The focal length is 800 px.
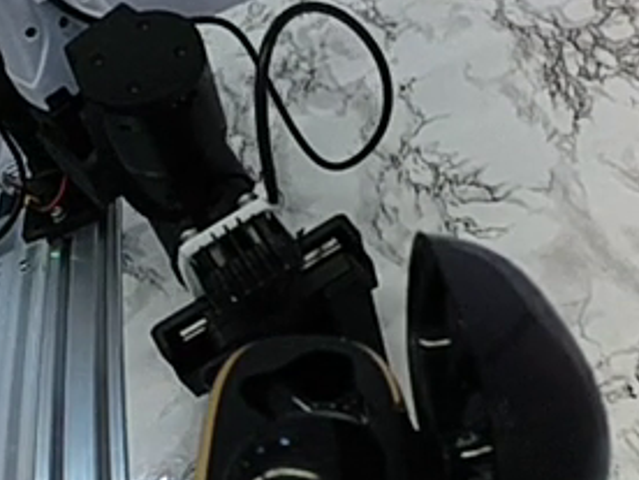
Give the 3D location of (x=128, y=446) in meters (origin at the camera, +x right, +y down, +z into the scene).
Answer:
(-0.098, 0.108, 0.398)

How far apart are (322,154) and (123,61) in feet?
0.693

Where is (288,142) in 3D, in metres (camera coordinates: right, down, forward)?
(-0.021, -0.066, 0.541)

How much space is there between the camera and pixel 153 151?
336mm

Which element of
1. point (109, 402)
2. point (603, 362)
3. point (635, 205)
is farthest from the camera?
point (109, 402)

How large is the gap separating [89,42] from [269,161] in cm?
18.0

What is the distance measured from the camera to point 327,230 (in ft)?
1.145

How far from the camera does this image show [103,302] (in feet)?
1.613

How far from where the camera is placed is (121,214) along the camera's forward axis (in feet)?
1.822

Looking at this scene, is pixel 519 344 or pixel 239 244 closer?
pixel 519 344

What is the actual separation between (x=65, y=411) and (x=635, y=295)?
30.9 cm

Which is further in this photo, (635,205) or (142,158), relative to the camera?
(635,205)

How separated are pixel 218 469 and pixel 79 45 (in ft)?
0.974

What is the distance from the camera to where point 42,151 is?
0.572m

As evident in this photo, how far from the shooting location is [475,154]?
1.526 ft

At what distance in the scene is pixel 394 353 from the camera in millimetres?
380

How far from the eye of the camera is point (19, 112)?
544 mm

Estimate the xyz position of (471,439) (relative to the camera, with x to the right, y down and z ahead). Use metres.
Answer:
(0.015, 0.020, 0.077)

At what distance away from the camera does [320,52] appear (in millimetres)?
615

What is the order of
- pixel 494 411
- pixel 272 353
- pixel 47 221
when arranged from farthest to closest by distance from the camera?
pixel 47 221
pixel 272 353
pixel 494 411

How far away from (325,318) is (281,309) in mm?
21

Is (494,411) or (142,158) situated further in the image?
(142,158)

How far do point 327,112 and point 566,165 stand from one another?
0.185 m
